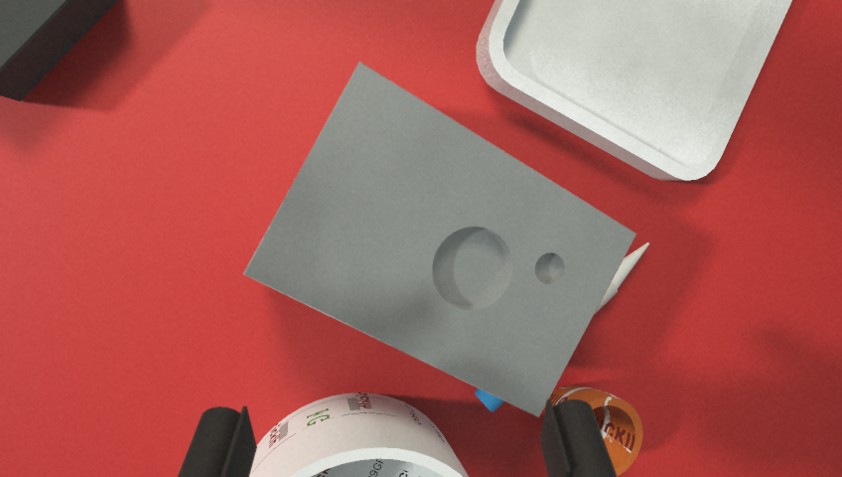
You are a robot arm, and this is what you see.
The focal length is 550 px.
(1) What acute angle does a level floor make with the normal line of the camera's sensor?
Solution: 76 degrees
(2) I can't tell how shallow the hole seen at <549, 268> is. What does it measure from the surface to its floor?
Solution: 0.3in
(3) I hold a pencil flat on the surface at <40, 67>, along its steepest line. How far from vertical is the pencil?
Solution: 0 degrees
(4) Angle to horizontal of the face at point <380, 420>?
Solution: 90 degrees
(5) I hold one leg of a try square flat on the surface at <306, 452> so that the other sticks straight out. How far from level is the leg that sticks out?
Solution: 0 degrees
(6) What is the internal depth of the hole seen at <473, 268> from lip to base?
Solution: 0.3in
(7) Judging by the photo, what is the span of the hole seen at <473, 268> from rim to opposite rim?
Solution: 1.3in
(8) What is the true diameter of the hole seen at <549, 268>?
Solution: 0.5in
